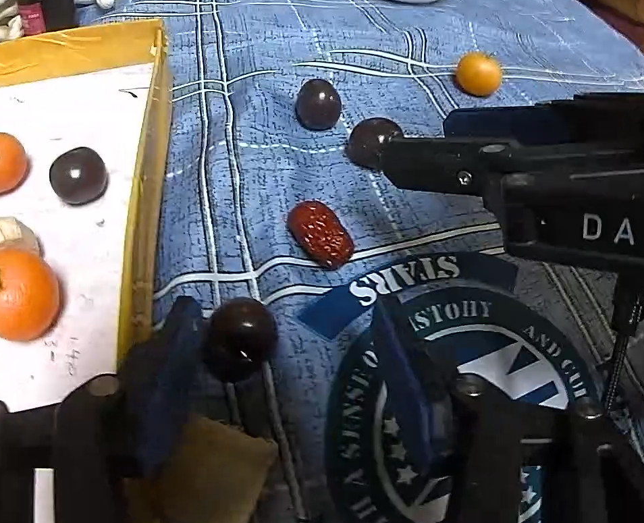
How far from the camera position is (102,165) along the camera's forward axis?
0.573 ft

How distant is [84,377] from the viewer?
13.1 centimetres

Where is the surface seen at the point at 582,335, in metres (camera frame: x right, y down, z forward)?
(0.119, 0.038, 0.161)

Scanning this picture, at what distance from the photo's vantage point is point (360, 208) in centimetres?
19.2

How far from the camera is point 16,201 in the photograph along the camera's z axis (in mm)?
171

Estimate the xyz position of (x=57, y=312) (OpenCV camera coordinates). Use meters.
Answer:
(-0.104, 0.024, 0.142)

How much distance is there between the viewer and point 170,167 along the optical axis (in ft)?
0.650

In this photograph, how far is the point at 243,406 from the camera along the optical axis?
0.132 meters

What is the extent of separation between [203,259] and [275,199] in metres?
0.044

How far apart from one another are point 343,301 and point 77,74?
23.7 centimetres

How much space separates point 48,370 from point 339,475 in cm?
11.0

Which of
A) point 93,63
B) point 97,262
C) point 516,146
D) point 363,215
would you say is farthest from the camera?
point 93,63

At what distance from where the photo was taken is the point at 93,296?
0.150m

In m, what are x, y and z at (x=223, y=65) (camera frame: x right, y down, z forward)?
(-0.067, -0.134, 0.257)

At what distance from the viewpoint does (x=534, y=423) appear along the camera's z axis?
7.5 centimetres

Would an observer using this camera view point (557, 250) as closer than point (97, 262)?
Yes

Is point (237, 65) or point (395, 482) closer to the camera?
point (395, 482)

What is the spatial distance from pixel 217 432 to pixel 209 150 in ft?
0.439

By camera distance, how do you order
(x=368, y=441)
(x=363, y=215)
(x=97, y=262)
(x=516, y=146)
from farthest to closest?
(x=363, y=215)
(x=97, y=262)
(x=368, y=441)
(x=516, y=146)

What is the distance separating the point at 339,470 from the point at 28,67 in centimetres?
30.4

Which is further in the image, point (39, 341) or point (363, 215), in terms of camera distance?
point (363, 215)

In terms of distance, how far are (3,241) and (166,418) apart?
110mm

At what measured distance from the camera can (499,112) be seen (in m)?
0.154
